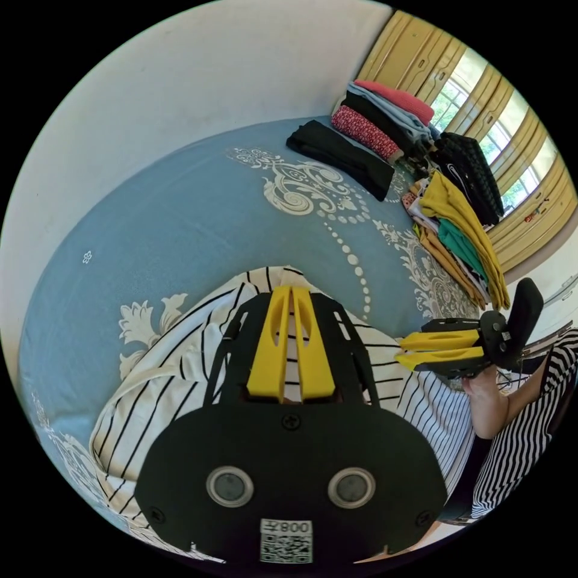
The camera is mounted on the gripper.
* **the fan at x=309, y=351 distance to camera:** no fan in view
* **viewer distance to the blue patterned bedspread at x=180, y=229:** 22 centimetres
* **the surface at x=379, y=328 distance from viewpoint:** 25 centimetres
* **viewer distance to the surface at x=172, y=376:** 15 centimetres
